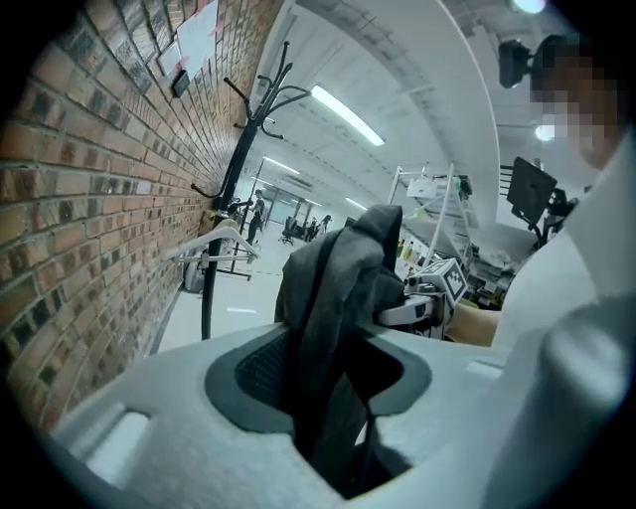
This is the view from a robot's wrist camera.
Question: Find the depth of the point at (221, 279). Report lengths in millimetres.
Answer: I'd say 1794 mm.

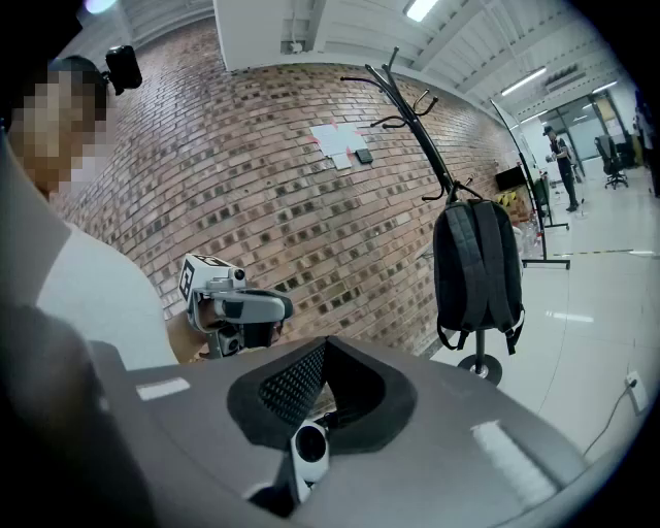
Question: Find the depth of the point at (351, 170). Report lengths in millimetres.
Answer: I'd say 774 mm.

